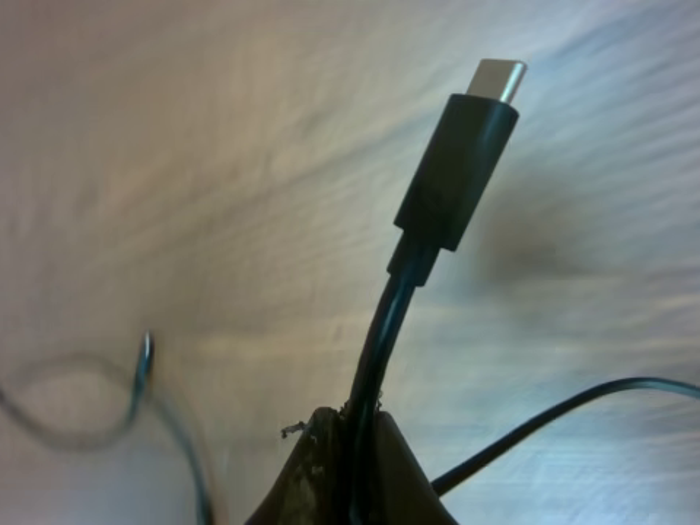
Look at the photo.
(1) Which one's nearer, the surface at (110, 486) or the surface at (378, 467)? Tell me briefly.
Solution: Looks like the surface at (378, 467).
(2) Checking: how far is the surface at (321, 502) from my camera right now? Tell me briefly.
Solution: I'd say 0.060 m.
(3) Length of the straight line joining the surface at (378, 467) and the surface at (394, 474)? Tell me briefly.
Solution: About 0.004 m apart.
